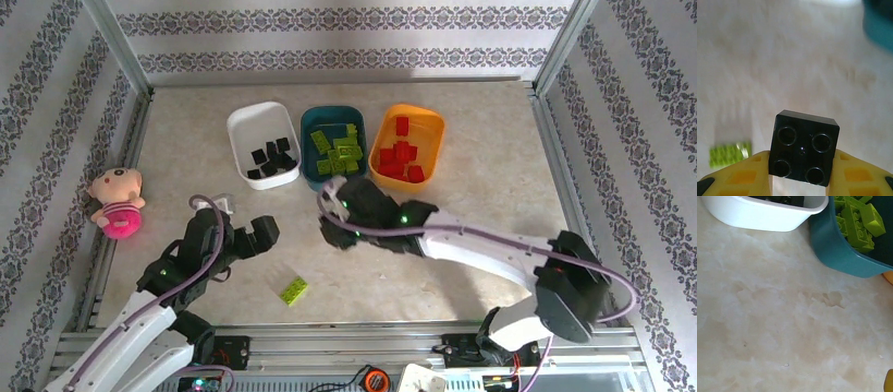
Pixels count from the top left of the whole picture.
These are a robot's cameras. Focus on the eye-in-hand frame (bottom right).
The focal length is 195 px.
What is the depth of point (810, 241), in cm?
30.8
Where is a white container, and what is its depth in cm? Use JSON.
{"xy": [760, 217], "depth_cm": 22.5}
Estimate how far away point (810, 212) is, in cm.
22.9
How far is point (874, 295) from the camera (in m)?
0.353
